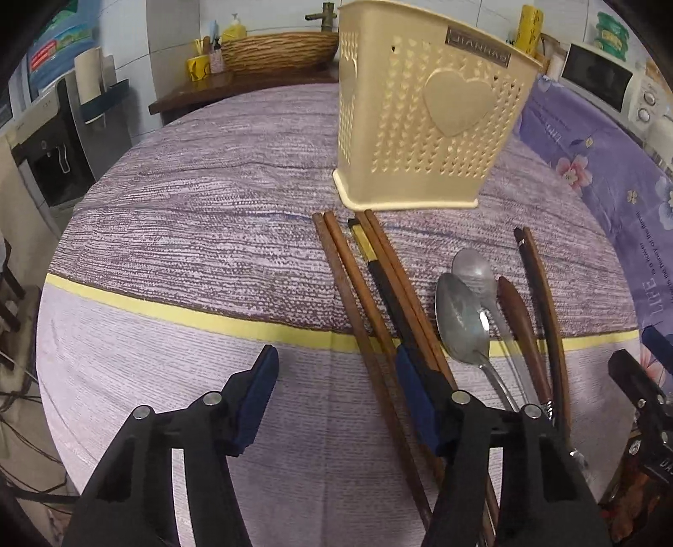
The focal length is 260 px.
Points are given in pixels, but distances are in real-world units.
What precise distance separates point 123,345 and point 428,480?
188 mm

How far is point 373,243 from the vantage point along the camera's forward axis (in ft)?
0.550

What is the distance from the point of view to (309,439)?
0.103 m

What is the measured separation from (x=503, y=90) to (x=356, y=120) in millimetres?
110

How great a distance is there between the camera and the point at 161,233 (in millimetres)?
167

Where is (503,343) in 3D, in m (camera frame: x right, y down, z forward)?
(0.106, 0.039, 0.136)

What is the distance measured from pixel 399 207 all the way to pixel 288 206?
0.087m

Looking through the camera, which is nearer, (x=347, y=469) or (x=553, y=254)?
(x=347, y=469)

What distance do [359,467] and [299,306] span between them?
0.091 meters

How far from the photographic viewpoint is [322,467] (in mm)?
96

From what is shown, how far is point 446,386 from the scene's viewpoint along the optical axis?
0.082 meters

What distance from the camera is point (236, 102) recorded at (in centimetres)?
36.7

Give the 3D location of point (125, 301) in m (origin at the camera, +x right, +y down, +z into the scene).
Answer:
(-0.146, 0.014, 0.133)

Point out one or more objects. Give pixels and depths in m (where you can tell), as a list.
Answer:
- basket (278, 51)
- water dispenser (63, 147)
- wooden-handled utensil (520, 324): 0.135 m
- cream perforated utensil holder (425, 122): 0.136 m

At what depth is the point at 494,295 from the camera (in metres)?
0.149

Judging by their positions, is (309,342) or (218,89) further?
(218,89)

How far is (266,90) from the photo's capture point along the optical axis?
419mm
